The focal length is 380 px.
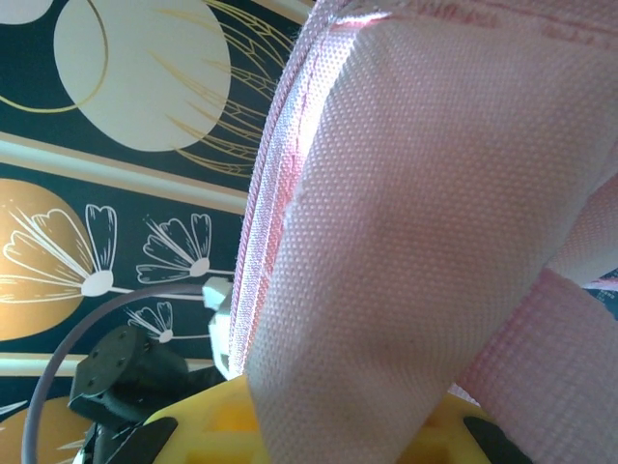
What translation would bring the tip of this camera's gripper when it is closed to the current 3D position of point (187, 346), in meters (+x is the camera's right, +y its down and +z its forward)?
(-0.239, 0.182, 0.652)

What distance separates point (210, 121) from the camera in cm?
64.6

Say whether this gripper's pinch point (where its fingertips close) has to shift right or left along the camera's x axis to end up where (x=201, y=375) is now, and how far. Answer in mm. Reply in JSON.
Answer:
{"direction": "left", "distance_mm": 95}

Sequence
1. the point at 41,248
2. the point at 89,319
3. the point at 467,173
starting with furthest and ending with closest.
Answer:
the point at 89,319
the point at 41,248
the point at 467,173

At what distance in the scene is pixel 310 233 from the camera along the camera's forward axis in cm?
6.0

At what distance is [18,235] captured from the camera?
0.576 m

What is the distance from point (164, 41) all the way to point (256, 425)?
0.654m

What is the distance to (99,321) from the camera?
0.663 m

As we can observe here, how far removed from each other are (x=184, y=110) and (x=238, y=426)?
0.639 meters

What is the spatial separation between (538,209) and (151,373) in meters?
0.293

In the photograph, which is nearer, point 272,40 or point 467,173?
point 467,173

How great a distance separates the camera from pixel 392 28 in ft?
0.207

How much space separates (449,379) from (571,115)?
0.045m

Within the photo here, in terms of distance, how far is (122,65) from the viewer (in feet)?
1.871

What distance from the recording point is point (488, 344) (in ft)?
0.213

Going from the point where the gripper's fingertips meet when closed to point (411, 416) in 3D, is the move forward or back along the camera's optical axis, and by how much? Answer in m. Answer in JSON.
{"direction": "back", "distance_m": 0.031}

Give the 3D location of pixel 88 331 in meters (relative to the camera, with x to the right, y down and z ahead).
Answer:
(-0.384, 0.165, 0.658)

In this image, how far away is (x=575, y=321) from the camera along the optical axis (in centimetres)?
6.1

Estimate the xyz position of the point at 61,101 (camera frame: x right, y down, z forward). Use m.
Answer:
(-0.361, -0.197, 0.551)

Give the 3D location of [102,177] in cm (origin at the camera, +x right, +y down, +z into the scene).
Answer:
(-32.7, -9.3, 60.2)

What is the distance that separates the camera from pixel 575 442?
5.8 cm

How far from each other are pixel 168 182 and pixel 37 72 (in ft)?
0.754

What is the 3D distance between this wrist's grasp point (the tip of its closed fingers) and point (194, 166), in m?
0.616

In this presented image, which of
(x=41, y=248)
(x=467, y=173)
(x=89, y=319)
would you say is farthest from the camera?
(x=89, y=319)

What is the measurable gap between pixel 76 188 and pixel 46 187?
39mm

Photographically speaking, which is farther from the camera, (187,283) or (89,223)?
(187,283)
